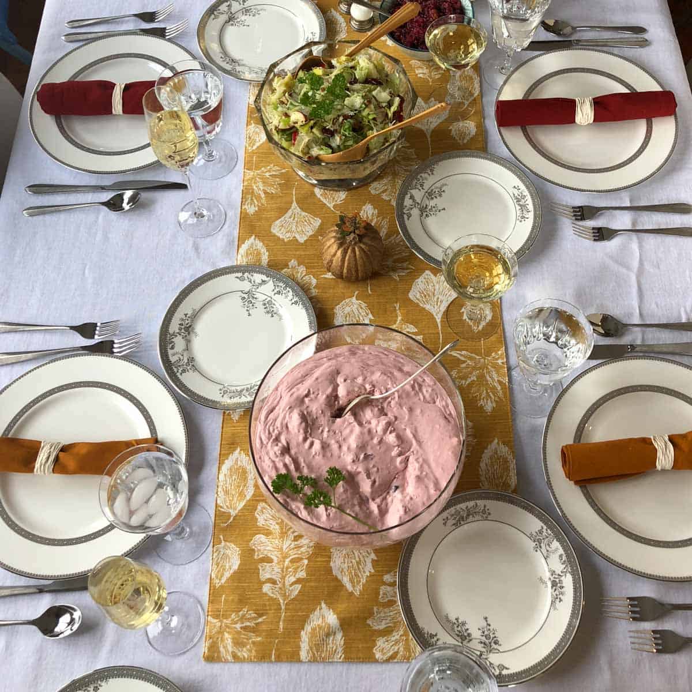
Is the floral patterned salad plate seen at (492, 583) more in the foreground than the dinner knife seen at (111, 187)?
Yes.

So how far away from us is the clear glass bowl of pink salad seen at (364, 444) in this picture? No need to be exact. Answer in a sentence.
In this image, the depth of the clear glass bowl of pink salad seen at (364, 444) is roughly 111cm.

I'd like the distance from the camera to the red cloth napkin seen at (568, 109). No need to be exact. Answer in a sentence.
As far as I can tell, the red cloth napkin seen at (568, 109) is 139cm from the camera.

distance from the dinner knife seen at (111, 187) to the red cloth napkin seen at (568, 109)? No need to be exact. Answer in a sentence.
In the real scene, the dinner knife seen at (111, 187) and the red cloth napkin seen at (568, 109) are separated by 65cm, point to point.

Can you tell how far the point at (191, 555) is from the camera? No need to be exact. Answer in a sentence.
The point at (191, 555) sits 116cm from the camera.

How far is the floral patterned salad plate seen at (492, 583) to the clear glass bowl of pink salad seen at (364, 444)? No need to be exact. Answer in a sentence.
distance from the floral patterned salad plate seen at (492, 583) to the clear glass bowl of pink salad seen at (364, 444) is roughly 22cm

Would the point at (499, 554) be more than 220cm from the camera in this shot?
No.

